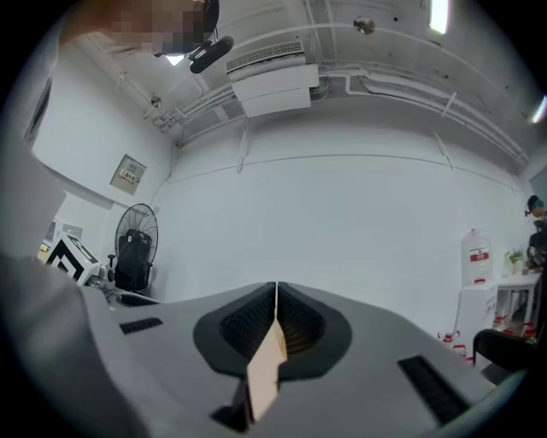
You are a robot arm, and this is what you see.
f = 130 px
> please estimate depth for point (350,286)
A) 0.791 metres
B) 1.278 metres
A
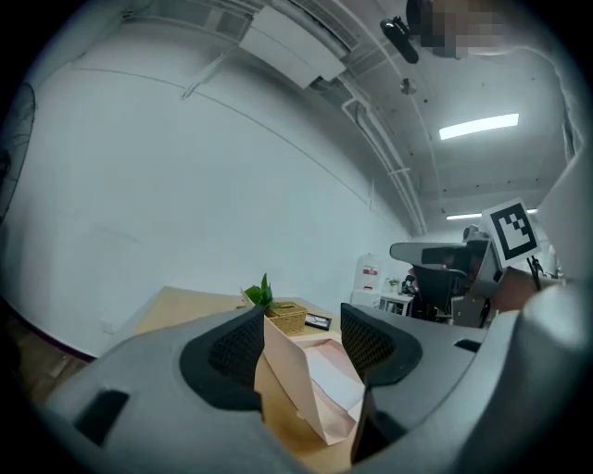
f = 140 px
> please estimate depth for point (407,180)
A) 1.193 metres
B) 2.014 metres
B
